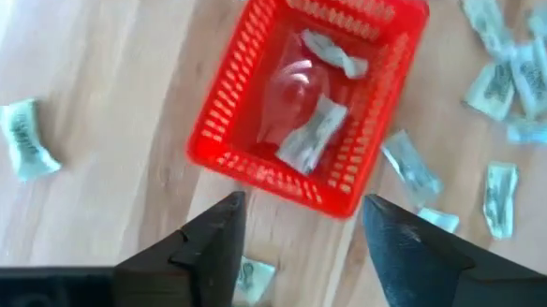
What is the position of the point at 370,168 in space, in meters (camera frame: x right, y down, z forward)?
(0.062, 0.010, 0.191)

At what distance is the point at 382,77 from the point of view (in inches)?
8.61

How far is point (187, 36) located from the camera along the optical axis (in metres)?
0.25

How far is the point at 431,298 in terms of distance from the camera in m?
0.07

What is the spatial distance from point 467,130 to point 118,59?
0.29m

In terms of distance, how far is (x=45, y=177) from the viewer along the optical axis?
24.2cm

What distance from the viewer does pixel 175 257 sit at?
0.06m

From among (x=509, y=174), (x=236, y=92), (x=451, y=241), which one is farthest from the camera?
(x=509, y=174)

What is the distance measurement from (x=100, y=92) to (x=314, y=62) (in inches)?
6.83

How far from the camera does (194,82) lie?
0.811 feet

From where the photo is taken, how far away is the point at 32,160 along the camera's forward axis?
237 mm

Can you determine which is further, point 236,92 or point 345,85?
point 345,85

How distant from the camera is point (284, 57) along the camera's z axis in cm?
24.8

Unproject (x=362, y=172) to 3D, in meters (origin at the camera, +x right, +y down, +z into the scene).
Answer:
(0.057, 0.012, 0.192)

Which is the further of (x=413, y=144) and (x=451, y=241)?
(x=413, y=144)

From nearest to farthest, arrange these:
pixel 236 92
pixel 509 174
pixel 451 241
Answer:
pixel 451 241 < pixel 236 92 < pixel 509 174

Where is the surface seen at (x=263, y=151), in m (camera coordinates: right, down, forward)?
(-0.008, -0.002, 0.245)

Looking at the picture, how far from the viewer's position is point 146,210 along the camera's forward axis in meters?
0.24

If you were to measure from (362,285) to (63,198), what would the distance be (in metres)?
0.25

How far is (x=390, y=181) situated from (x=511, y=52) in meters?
0.15

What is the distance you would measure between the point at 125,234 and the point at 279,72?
0.18m

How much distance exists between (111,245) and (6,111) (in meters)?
0.13
